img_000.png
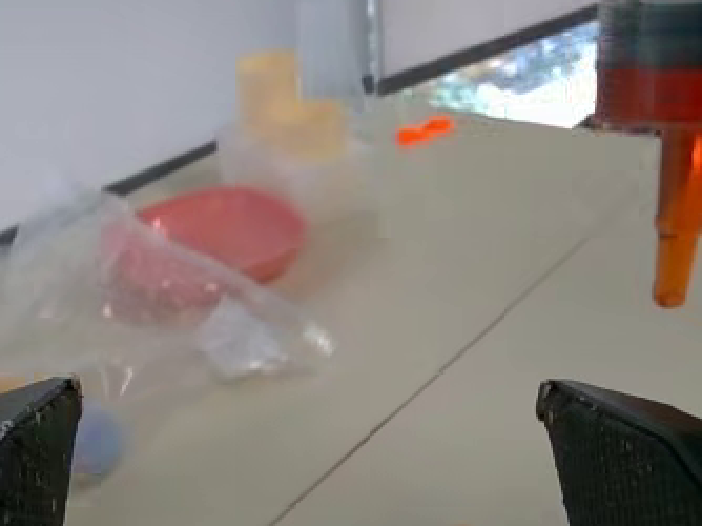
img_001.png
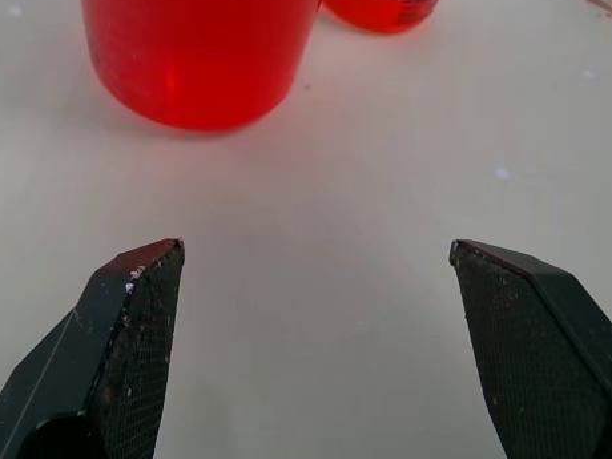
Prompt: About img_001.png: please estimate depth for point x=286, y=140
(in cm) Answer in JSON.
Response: {"answer_cm": 20.4}

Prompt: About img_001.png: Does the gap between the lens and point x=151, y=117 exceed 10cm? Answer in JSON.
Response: {"answer": true}

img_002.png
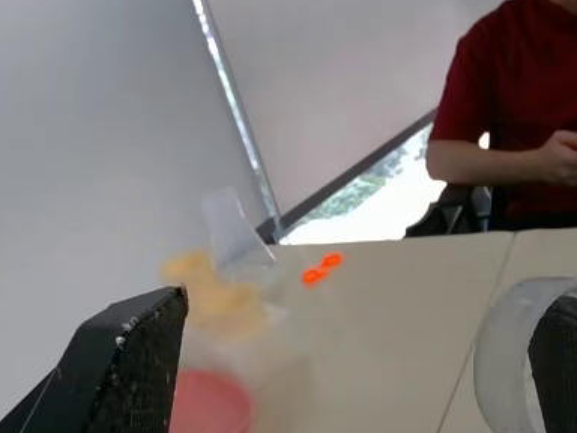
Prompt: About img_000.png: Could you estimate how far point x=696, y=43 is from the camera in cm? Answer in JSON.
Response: {"answer_cm": 16.7}

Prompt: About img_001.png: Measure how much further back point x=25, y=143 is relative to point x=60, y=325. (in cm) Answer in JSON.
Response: {"answer_cm": 10.9}

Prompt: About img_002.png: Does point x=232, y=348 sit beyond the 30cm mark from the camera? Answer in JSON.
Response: {"answer": true}

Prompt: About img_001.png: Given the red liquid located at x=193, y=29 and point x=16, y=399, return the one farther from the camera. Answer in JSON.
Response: {"answer": "red liquid located at x=193, y=29"}

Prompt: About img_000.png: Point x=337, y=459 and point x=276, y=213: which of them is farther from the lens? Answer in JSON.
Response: {"answer": "point x=276, y=213"}

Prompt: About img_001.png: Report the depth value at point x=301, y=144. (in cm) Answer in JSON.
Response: {"answer_cm": 20.5}

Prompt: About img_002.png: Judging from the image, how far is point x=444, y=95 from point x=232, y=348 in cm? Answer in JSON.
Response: {"answer_cm": 86.7}

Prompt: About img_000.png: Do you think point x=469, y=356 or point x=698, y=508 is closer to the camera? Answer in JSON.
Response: {"answer": "point x=698, y=508"}

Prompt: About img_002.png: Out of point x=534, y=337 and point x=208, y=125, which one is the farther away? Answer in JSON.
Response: {"answer": "point x=208, y=125"}

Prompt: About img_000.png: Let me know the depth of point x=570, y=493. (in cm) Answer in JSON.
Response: {"answer_cm": 10.0}

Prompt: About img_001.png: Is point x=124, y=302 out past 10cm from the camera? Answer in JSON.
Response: {"answer": false}

